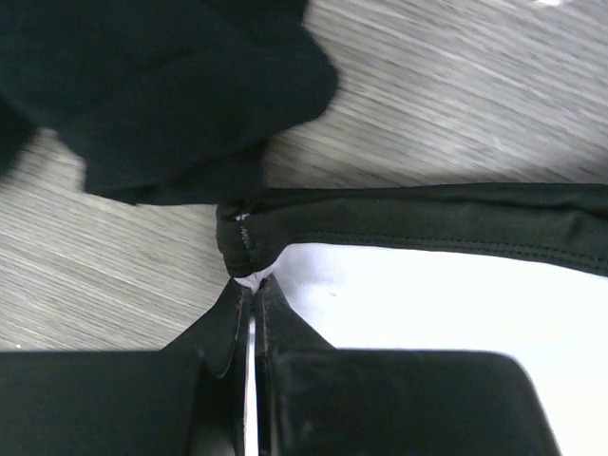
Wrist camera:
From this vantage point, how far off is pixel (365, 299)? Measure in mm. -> 149 millimeters, roughly.
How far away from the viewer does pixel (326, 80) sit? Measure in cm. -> It's about 10.3 centimeters away.
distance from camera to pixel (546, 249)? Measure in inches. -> I'd estimate 5.4 inches.
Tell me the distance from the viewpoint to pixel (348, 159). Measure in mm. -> It's roughly 133 millimeters from the lens.
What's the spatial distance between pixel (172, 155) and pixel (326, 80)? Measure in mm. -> About 44 millimeters.
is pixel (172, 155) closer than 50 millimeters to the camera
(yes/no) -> no
